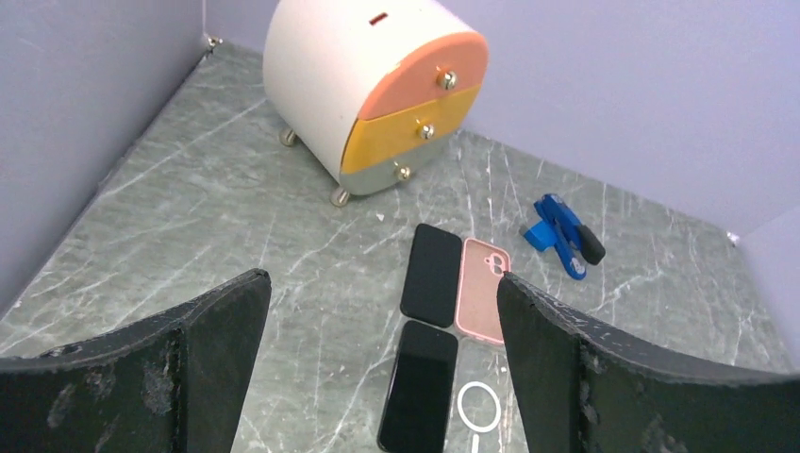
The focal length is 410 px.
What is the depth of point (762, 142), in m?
0.731
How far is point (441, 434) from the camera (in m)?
0.433
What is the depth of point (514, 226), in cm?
66.8
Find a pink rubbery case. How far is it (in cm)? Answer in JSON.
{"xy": [484, 259], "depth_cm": 59.6}
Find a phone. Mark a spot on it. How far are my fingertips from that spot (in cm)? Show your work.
Where the fingertips would meet: at (382, 277), depth ≈ 14.9 cm
Phone: at (412, 431), depth ≈ 42.4 cm
Forward = object depth − fingertip depth = 42.4 − 14.9 = 27.5 cm
Right of the fingertips ≈ 2.0 cm
Down from the fingertips ≈ 19.4 cm
Straight-line distance = √(forward² + right² + down²) = √(27.5² + 2.0² + 19.4²) = 33.7 cm
